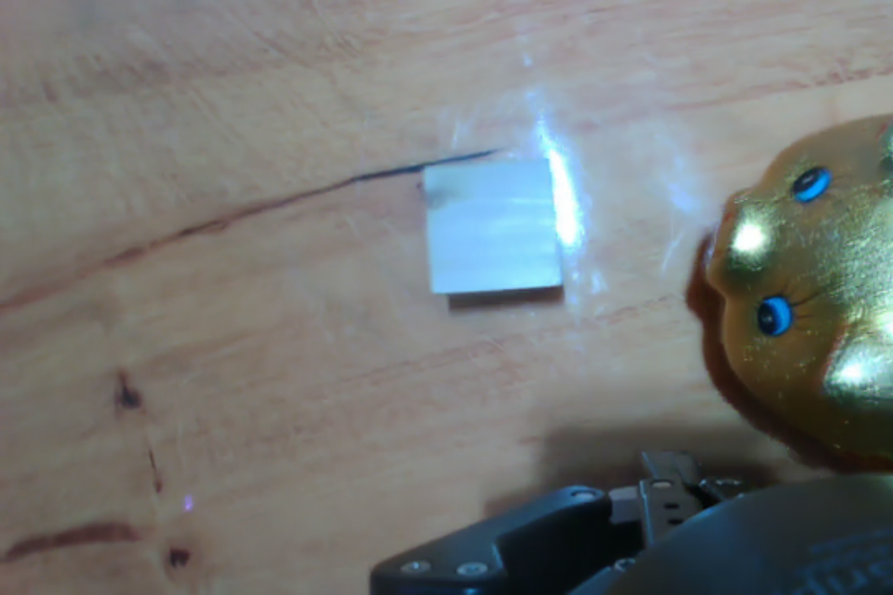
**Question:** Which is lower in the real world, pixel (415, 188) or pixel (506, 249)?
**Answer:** Pixel (415, 188) is lower.

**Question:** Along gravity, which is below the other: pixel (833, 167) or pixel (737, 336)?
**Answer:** It's pixel (737, 336).

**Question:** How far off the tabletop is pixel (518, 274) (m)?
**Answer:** It's 0.048 metres up.

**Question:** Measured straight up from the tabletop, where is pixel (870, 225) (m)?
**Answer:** It's 0.104 metres up.

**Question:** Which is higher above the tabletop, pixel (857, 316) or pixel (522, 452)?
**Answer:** Pixel (857, 316) is higher.

